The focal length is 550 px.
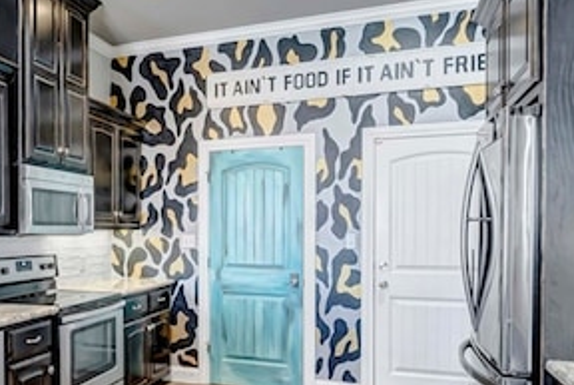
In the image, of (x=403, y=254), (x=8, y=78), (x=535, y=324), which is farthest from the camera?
(x=403, y=254)

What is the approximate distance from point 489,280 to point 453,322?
216cm

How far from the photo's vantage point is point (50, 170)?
320 cm

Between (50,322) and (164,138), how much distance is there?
228 cm

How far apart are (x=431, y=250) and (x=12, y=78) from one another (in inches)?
122

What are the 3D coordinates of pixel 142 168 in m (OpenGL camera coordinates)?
(-1.30, 0.21, -4.81)

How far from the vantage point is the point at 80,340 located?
3.12 m

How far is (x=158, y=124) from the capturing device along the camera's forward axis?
191 inches

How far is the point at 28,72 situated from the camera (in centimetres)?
307

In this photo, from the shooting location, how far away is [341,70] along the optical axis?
4522mm

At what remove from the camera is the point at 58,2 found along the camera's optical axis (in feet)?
11.3

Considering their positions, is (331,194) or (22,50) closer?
(22,50)

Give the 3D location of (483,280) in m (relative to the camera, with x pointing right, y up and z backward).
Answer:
(0.74, -0.35, -2.30)

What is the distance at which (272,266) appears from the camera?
14.8 ft

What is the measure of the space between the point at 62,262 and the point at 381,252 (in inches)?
97.4

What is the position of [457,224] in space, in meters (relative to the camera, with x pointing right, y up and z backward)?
(1.19, -0.26, -4.29)

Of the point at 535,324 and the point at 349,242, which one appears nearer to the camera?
the point at 535,324

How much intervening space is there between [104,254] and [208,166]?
4.00 ft

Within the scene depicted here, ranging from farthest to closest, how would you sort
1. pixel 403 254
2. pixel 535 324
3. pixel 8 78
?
1. pixel 403 254
2. pixel 8 78
3. pixel 535 324

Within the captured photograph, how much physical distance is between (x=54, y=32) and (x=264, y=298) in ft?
8.28

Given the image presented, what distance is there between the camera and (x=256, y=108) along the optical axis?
465 cm

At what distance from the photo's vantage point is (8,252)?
334 centimetres

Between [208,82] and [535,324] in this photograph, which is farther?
[208,82]
